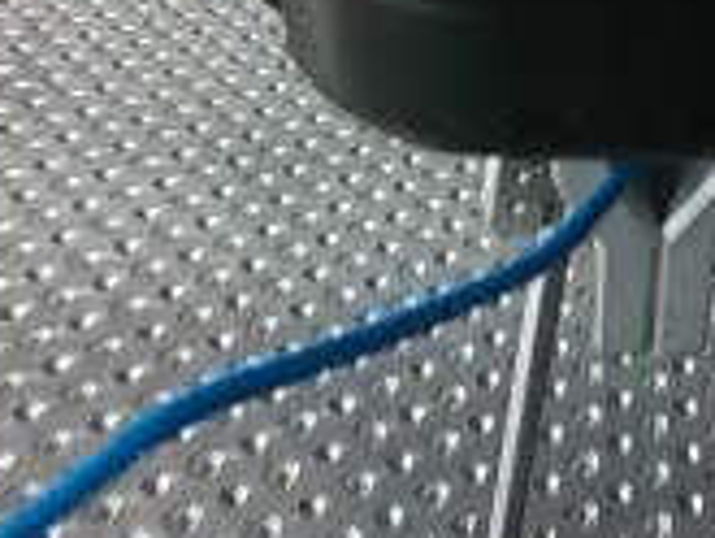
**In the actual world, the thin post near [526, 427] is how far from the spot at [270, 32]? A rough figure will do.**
316 millimeters.

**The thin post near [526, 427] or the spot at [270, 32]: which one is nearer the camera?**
The thin post near [526, 427].

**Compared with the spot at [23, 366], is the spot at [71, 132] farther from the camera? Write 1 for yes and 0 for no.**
1

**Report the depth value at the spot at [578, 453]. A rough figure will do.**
365 millimeters.

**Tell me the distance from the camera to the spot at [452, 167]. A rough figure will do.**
491 millimeters.

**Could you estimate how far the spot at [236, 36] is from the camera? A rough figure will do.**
569 millimeters.

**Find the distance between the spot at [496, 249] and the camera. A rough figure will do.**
449 millimeters.

